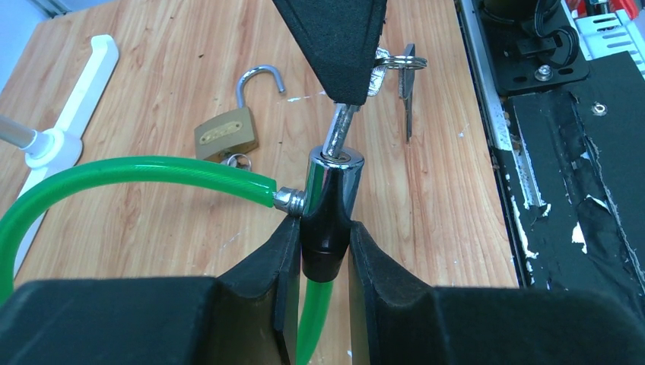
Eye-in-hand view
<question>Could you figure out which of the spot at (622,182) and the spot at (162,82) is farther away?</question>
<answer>The spot at (162,82).</answer>
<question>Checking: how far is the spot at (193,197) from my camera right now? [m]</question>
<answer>The spot at (193,197) sits about 0.340m away.</answer>
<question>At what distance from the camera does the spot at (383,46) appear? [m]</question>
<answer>It's about 0.352m away.</answer>
